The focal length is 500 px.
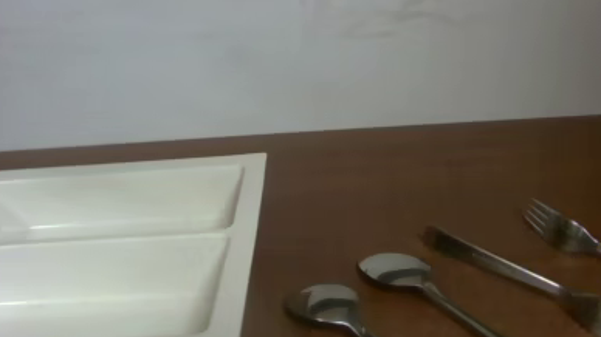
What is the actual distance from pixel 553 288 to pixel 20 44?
0.601 meters

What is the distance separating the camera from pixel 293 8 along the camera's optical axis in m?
0.559

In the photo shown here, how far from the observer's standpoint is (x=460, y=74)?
23.07 inches

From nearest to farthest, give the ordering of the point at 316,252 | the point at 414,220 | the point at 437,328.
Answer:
the point at 437,328 < the point at 316,252 < the point at 414,220

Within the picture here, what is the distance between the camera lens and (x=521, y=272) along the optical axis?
1.172 feet

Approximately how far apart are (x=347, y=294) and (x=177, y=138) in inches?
14.46

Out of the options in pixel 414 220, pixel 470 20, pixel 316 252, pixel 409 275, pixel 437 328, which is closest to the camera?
pixel 437 328

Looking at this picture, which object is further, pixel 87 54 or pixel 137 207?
pixel 87 54

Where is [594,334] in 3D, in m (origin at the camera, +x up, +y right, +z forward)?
(-0.105, 0.186, 0.306)

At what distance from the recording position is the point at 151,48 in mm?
588

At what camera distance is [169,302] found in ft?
1.162

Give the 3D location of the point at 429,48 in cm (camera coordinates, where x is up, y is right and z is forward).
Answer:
(13.7, 14.8, 57.4)

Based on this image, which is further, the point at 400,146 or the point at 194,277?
the point at 400,146

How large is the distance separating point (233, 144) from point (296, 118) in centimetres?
8.4

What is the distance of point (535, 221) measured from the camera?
1.374 ft

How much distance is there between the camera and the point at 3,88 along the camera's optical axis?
2.023ft

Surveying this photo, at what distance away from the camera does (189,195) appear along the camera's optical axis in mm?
436

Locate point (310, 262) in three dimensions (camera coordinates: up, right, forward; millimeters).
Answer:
(-74, 8, 395)

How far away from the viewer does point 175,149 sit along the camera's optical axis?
0.612 m

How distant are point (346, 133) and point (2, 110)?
16.64 inches

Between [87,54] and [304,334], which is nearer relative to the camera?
[304,334]

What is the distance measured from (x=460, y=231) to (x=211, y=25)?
0.353 meters

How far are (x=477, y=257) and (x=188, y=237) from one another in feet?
0.710
